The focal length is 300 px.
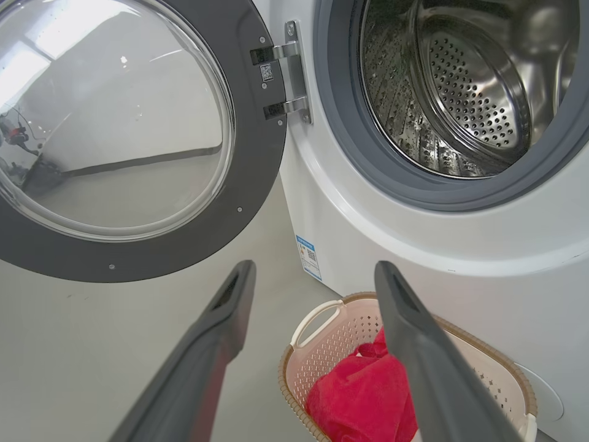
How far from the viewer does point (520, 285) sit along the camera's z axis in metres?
0.313

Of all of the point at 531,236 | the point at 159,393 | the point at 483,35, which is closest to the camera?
the point at 159,393

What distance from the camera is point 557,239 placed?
279mm

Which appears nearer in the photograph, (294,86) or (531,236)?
(531,236)

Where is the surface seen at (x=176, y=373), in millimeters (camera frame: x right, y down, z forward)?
(-26, 33, 63)

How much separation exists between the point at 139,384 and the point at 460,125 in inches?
34.47

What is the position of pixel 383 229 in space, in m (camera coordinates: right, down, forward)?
(0.142, 0.015, 0.478)

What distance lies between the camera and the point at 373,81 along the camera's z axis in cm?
64.4

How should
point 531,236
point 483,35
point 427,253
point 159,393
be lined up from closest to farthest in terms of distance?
point 159,393 < point 531,236 < point 427,253 < point 483,35

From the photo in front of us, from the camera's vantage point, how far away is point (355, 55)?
46.3 cm

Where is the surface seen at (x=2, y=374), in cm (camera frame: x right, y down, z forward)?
(-67.6, 35.4, 66.1)

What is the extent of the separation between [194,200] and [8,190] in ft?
0.710

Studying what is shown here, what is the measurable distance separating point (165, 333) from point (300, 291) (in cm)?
33.8

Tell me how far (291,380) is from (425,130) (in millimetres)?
589

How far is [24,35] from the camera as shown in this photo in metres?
0.331

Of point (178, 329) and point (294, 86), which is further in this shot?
point (178, 329)

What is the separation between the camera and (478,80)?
2.030 feet

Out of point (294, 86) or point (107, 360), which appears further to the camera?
point (107, 360)

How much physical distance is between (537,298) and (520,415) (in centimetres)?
14.6

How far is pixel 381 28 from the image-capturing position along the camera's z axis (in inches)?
24.58

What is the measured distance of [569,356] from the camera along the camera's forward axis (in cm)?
29.8

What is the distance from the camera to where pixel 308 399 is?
431 mm

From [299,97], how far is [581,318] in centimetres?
45.6
